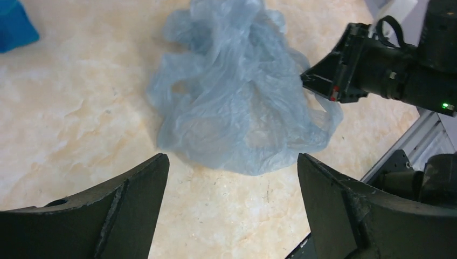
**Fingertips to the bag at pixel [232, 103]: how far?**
The straight-line distance between the gripper tips and the bag at pixel [232, 103] is 15.8cm.

